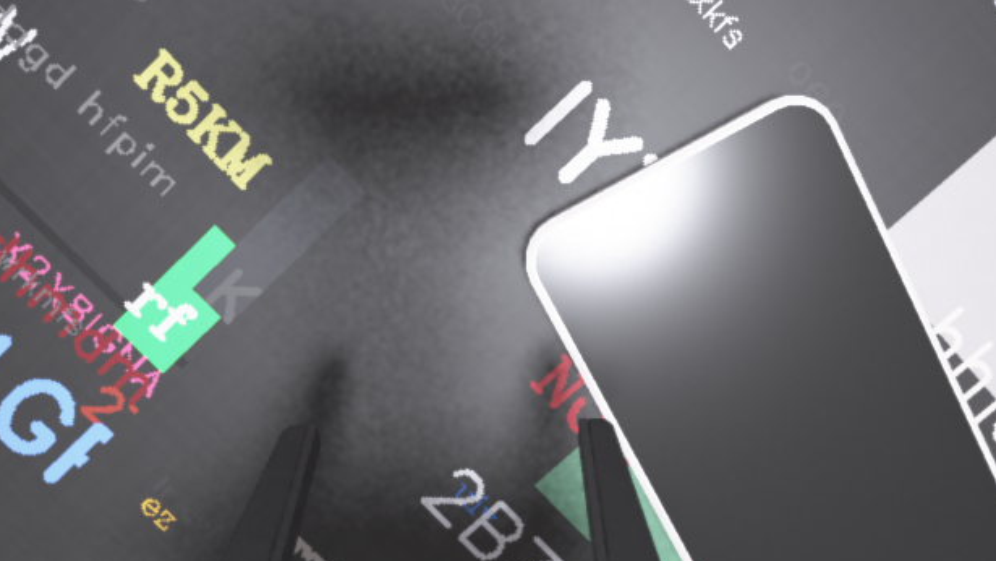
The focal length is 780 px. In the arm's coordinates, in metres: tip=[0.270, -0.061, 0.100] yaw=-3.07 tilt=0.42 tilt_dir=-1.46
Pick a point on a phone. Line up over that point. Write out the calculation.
Phone: pixel (799, 420)
Where the gripper would land: (464, 359)
Gap right in the image: about 0.076 m
Gap up in the image: about -0.012 m
Image right, in the arm's axes = (cos(yaw), sin(yaw)) = (cos(-3.07), sin(-3.07)) = (-0.997, -0.072)
Image up, in the arm's axes = (-sin(yaw), cos(yaw)) = (0.072, -0.997)
Move = gap right * image right + gap up * image up = 0.076 * (-0.997, -0.072) + (-0.012) * (0.072, -0.997) = (-0.077, 0.006) m
New position = tip + move = (0.270, -0.061) + (-0.077, 0.006) = (0.193, -0.055) m
Distance to move = sqrt((-0.077)^2 + 0.006^2) = 0.077 m
Lined up before the move (within 0.02 m)? 0.077 >= 0.02, so no
